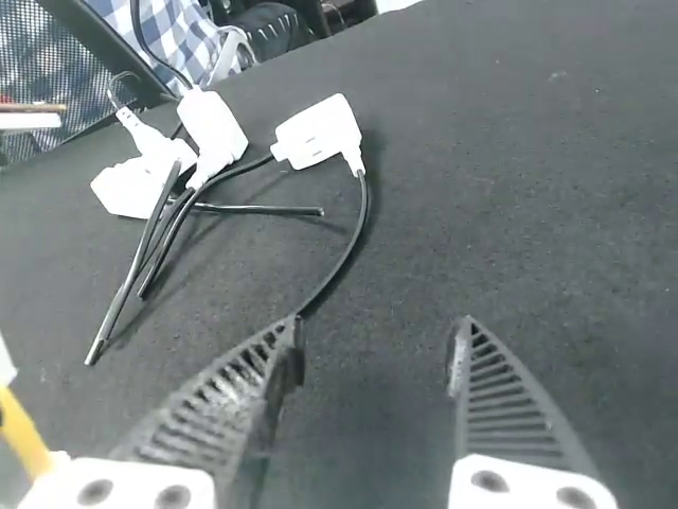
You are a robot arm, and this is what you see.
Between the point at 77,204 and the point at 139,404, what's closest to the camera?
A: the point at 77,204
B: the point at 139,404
B

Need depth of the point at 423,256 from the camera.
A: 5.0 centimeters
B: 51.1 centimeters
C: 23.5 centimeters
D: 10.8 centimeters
C

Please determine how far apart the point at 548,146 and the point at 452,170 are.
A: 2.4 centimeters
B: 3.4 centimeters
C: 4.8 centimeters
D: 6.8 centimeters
C

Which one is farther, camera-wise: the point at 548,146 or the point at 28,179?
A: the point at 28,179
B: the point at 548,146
A

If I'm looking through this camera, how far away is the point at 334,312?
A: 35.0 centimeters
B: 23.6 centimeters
B

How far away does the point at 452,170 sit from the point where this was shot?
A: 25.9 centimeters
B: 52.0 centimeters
A

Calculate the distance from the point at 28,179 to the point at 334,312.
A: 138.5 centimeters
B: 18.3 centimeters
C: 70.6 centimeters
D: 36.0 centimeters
D

